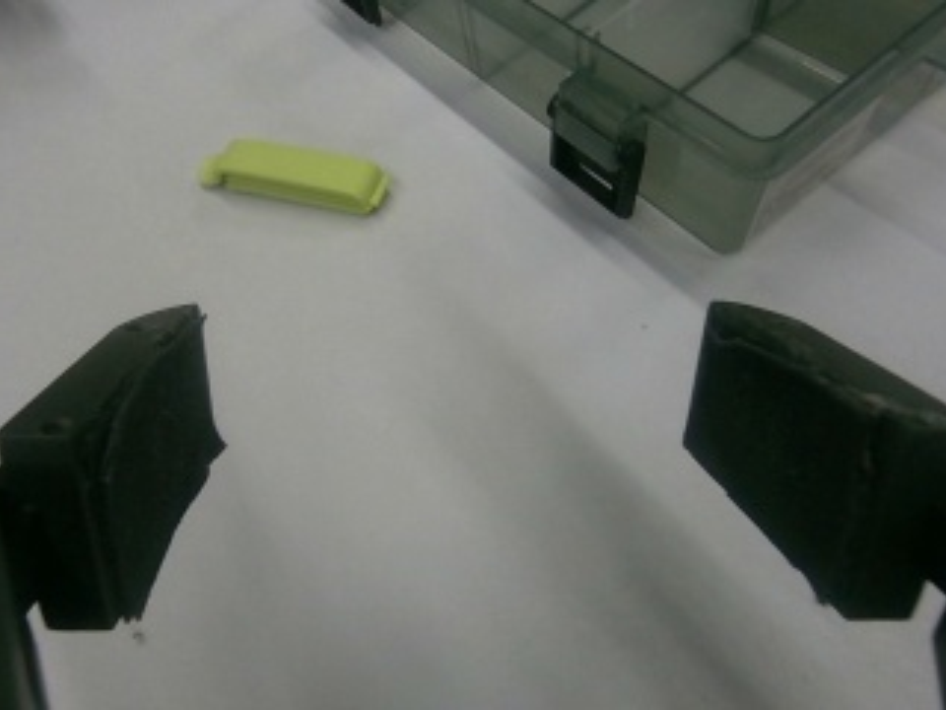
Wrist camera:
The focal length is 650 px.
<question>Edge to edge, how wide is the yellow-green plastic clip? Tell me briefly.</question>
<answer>About 15 mm, judging by the image.</answer>
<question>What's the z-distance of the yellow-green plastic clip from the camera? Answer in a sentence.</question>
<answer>The yellow-green plastic clip sits about 190 mm away.</answer>
